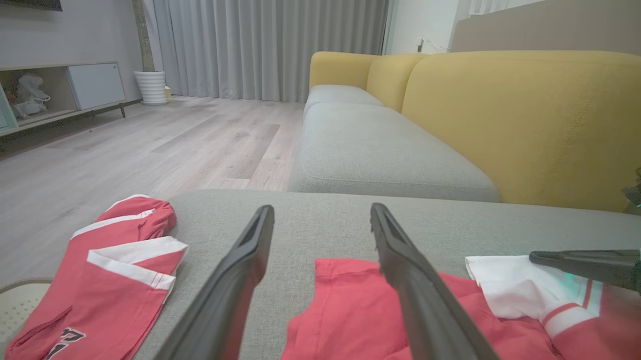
> I'd like the distance from the camera to the surface at x=363, y=52. Answer in a sentence.
Looking through the camera, the surface at x=363, y=52 is about 338 cm away.
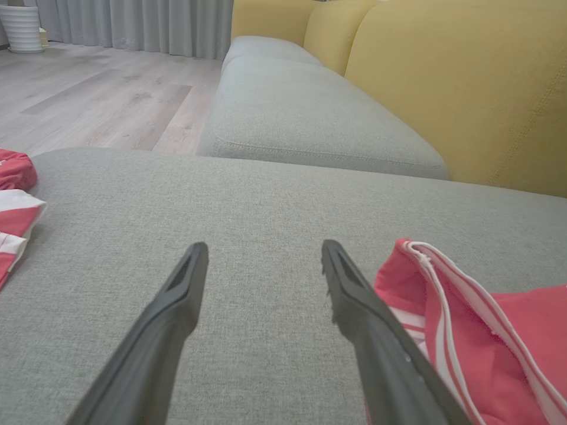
> I'd like the distance from the camera to the surface at x=298, y=316. Answer in a sentence.
Looking through the camera, the surface at x=298, y=316 is about 20 cm away.
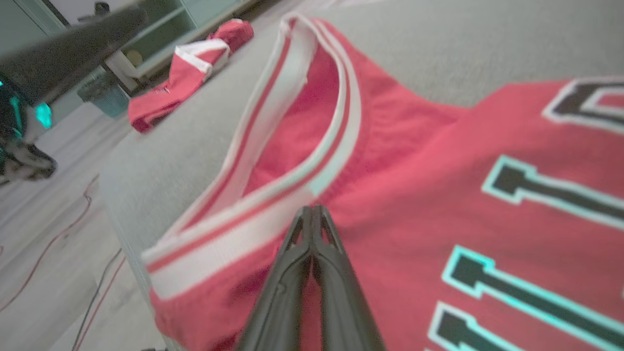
> I'd like the distance from the camera to the surface at x=132, y=49. Answer in a sentence.
Looking through the camera, the surface at x=132, y=49 is about 173 cm away.
